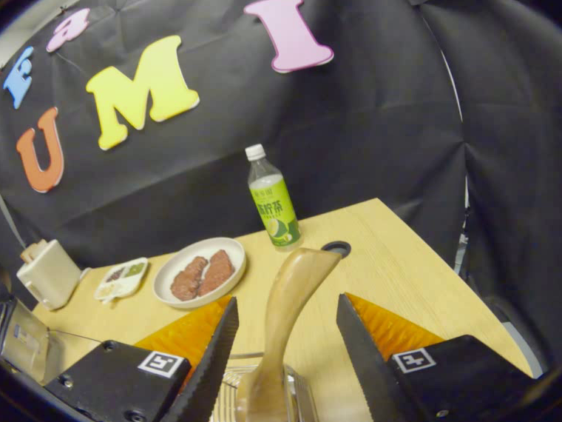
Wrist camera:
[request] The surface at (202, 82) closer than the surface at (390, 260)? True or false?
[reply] false
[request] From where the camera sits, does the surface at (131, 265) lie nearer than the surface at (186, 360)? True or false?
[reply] false
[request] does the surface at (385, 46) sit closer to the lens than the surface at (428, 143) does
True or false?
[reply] true
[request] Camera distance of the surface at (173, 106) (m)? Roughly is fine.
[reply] 0.52 metres
